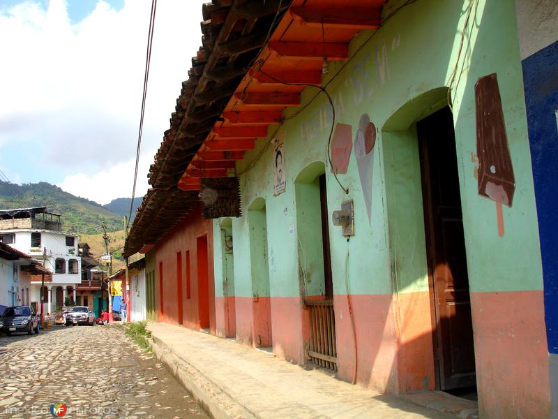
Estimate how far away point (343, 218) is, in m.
5.711
